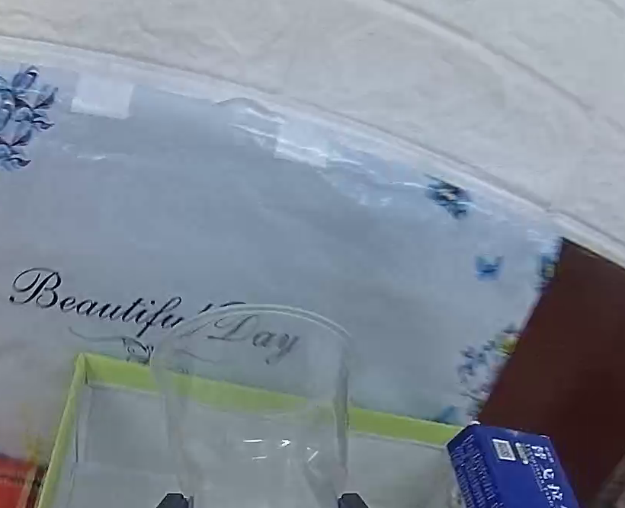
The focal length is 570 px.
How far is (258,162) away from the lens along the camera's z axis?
0.30 meters

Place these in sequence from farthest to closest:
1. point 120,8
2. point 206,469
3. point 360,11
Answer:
point 360,11
point 120,8
point 206,469

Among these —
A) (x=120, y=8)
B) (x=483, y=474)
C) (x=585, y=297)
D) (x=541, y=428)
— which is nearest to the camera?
(x=483, y=474)

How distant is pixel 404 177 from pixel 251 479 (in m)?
0.23

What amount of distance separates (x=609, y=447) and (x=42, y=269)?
1.601ft

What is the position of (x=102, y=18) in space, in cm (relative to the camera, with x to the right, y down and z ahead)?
(-10.8, -13.2, 27.4)

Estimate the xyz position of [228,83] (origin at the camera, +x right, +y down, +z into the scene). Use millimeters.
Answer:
(-44, -96, 303)

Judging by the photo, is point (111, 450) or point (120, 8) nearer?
point (120, 8)

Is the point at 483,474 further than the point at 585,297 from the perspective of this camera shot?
No

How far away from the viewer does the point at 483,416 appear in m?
0.40

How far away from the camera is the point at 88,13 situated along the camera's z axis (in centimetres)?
27.1

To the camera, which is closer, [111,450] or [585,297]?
[111,450]

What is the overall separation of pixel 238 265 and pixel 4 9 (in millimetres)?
200

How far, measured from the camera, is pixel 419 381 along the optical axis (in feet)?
1.23

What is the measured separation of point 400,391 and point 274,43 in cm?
23.7

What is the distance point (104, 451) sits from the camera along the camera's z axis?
1.114 feet

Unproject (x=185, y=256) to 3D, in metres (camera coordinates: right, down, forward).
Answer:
(-0.070, 0.000, 0.309)

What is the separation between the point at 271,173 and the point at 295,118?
37 millimetres

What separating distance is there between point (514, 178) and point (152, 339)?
0.829 feet

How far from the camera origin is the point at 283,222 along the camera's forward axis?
0.32 m

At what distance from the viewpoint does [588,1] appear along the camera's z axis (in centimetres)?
31.9

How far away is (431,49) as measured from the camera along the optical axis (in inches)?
12.49

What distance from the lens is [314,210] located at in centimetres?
31.6
